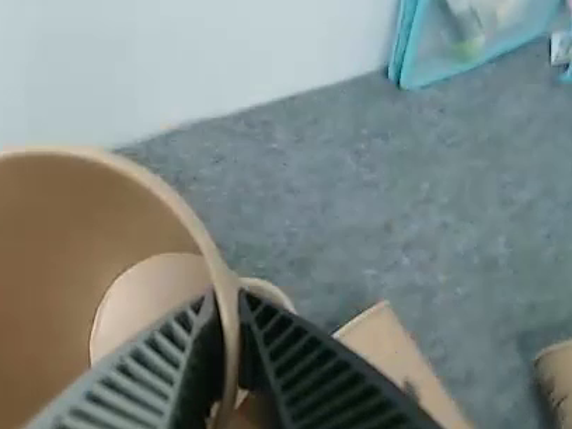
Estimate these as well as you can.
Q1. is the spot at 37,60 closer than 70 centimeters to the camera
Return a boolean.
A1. True

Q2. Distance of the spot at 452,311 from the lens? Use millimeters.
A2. ~384 millimeters.

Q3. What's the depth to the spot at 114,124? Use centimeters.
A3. ~44.5 centimeters.

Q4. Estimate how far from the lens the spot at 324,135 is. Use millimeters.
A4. ~435 millimeters.

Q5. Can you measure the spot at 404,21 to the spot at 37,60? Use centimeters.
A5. ~29.7 centimeters.

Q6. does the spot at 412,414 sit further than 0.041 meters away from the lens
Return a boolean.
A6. True

